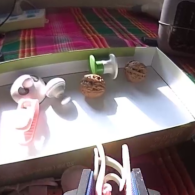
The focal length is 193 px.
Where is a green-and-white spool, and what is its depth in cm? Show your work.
Position in the image: (103, 66)
Endpoints: (90, 68), (118, 66)
Apparent span = sqrt((118 - 90)^2 + (68 - 66)^2) = 28 px
Physical span: about 3.5 cm
Depth = focal length * physical span / apparent span = 193 * 3.5 / 28 = 24.1 cm
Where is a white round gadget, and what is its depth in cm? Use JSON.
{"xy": [26, 88], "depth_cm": 19.8}
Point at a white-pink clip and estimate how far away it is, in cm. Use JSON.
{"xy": [112, 181], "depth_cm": 12.3}
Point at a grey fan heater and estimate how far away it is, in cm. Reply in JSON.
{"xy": [189, 22], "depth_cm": 28.1}
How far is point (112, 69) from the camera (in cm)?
23.8
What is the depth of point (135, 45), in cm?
33.6
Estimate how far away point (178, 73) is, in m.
0.238
